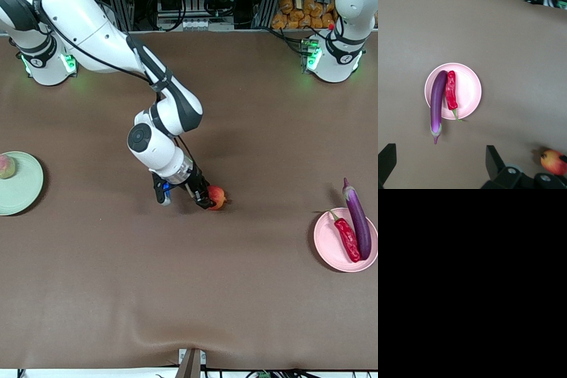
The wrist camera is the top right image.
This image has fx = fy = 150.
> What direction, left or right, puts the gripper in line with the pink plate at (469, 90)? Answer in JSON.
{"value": "right"}
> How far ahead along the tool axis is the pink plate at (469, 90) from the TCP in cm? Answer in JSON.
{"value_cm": 39.0}
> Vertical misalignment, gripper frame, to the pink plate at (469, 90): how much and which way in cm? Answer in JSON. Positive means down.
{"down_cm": -4.8}
